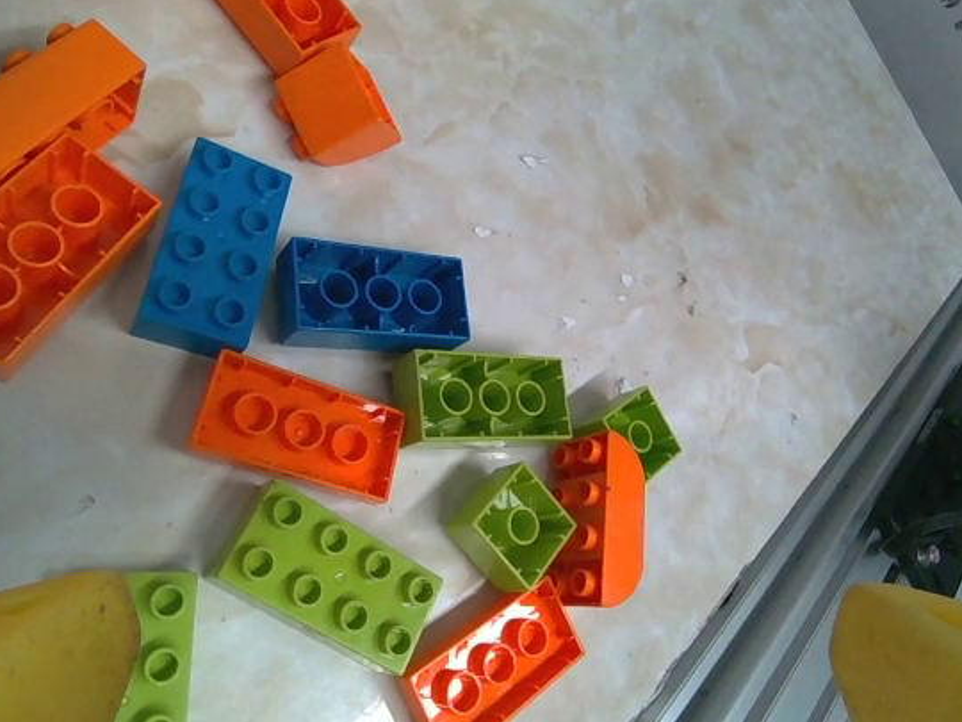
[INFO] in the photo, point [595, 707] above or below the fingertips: below
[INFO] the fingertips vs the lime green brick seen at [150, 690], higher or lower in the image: higher
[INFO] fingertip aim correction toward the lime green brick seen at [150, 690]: left 3.4 in; down 3.3 in
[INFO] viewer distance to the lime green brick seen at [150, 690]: 7.1 in
